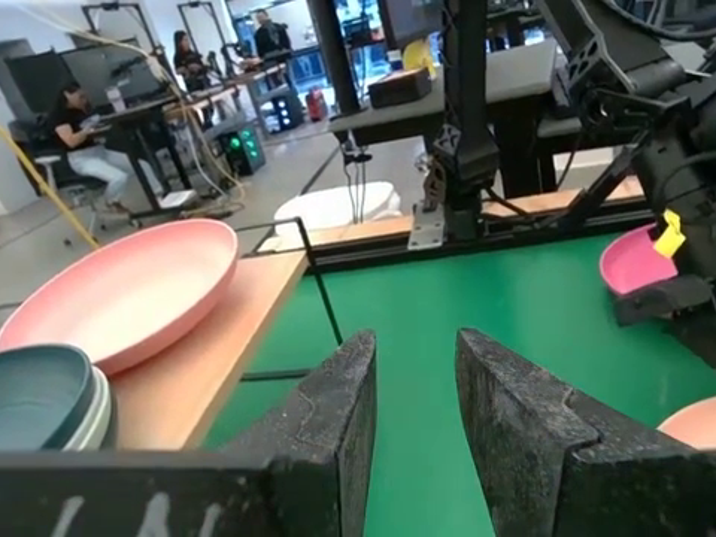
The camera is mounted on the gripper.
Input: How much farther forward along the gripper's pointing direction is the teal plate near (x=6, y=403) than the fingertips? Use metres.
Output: Approx. 0.138 metres.
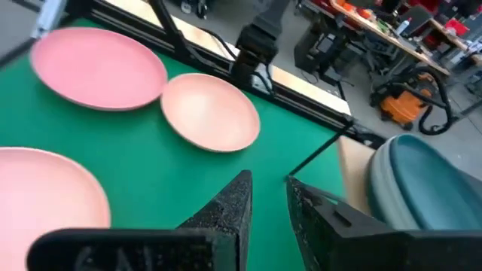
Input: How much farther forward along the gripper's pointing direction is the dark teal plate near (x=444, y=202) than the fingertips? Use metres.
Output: Approx. 0.143 metres.
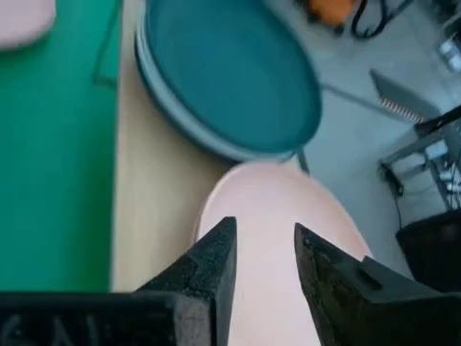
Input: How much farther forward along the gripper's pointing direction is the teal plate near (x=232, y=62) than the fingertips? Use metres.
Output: Approx. 0.210 metres.
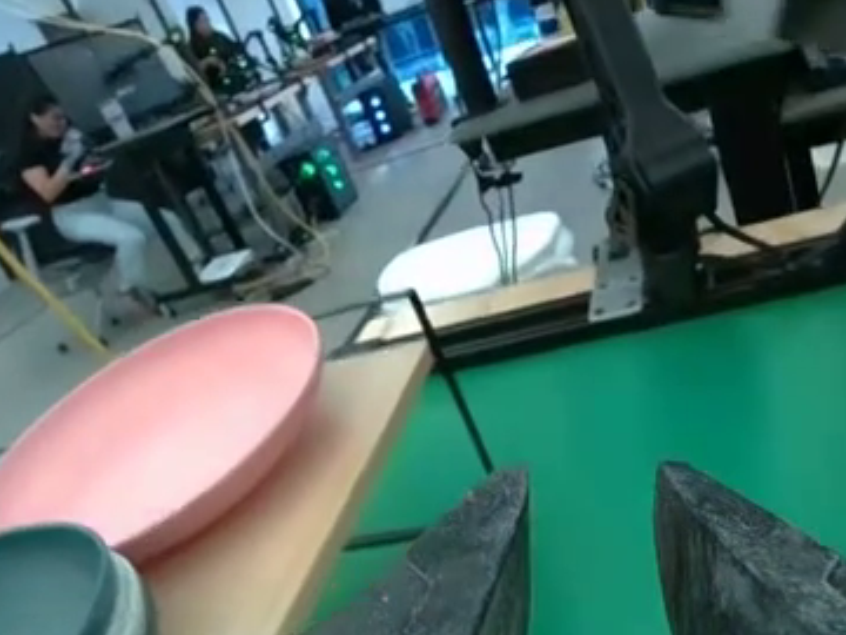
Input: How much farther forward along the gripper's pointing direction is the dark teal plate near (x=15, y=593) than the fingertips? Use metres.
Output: Approx. 0.142 metres.
